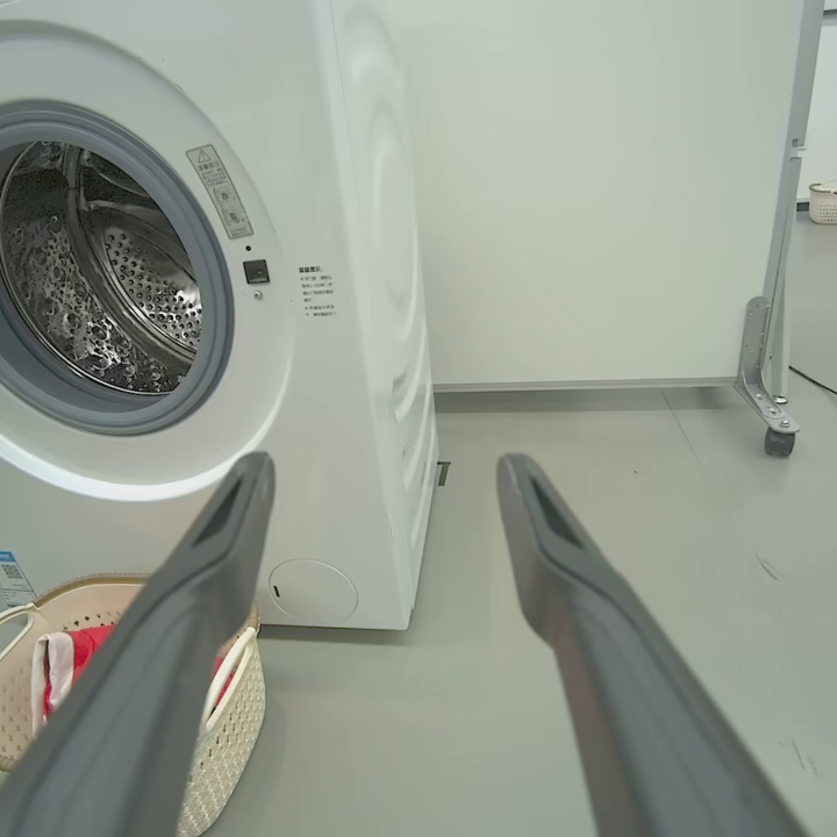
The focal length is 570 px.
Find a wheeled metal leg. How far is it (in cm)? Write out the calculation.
Pixel: (753, 335)
Edges: (746, 313), (779, 456)
Span in pixels = sqrt((779 - 746)^2 + (456 - 313)^2) = 147 px
Physical span ≈ 25.3 cm
Distance = focal length * physical span / span in pixels = 570 * 25.3 / 147 = 98.1 cm
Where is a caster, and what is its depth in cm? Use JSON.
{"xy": [779, 440], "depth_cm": 90.3}
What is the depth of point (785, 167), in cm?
84.4
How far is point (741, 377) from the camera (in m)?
1.026
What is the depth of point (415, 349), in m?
0.763
